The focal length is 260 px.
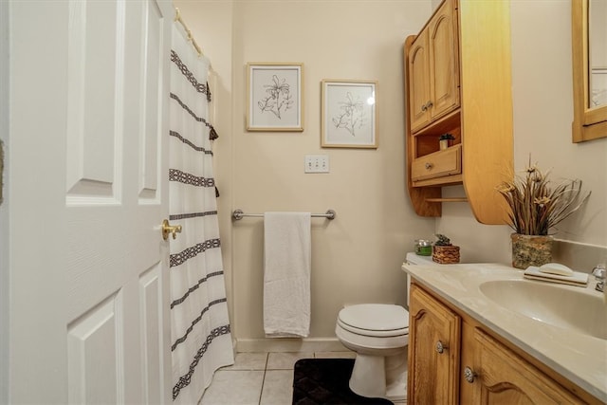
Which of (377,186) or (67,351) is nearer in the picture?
(67,351)

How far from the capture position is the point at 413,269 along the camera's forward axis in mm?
950

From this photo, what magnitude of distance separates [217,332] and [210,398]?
12.4 inches

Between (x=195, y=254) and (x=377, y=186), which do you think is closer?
(x=195, y=254)

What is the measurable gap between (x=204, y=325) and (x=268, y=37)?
1809mm

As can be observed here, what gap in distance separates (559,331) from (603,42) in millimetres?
924

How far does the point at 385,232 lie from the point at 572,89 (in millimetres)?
1111

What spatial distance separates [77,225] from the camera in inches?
16.5

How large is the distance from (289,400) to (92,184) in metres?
1.36

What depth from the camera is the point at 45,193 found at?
0.35m

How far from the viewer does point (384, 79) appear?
1777mm

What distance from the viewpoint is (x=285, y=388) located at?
1396mm

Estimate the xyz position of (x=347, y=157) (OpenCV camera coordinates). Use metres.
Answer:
(0.29, -0.30, 1.76)

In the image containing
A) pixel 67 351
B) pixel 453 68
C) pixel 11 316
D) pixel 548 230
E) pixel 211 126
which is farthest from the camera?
pixel 211 126

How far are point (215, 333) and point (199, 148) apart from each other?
3.45ft

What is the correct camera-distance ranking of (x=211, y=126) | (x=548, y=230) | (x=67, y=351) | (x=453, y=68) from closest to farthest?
(x=67, y=351)
(x=548, y=230)
(x=453, y=68)
(x=211, y=126)

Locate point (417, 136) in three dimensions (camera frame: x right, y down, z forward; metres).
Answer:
(0.72, -0.42, 1.66)

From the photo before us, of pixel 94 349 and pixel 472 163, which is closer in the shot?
pixel 94 349

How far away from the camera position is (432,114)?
4.53ft

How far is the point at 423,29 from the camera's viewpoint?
4.79ft

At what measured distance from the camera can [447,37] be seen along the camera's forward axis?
1.24 metres

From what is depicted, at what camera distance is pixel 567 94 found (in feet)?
3.05

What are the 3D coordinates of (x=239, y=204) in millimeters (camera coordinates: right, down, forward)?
(-423, 13, 1744)
